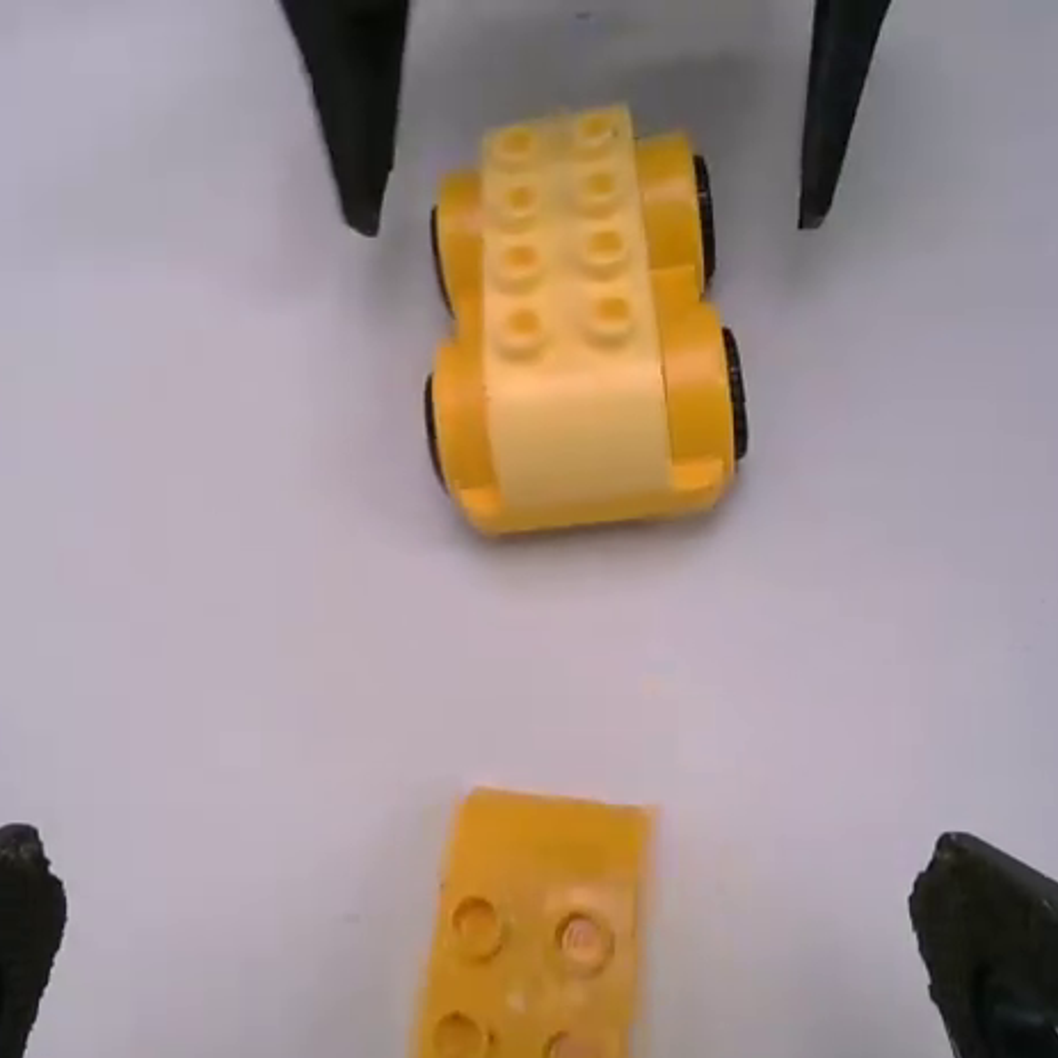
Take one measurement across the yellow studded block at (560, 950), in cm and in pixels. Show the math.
Actual size ≈ 3.1 cm
Edges: (434, 942), (639, 956)
Size in the image = √((639 - 434)² + (956 - 942)²) = 205 px
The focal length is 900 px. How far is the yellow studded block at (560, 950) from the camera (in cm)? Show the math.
Distance = focal length × actual size / size in the image = 900 × 3.1 / 205 = 13.6 cm
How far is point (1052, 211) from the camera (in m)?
0.195
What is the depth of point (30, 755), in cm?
19.2
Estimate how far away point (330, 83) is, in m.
0.181
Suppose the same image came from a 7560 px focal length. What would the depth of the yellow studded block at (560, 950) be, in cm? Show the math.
Distance = focal length × actual size / size in the image = 7560 × 3.1 / 205 = 114.3 cm
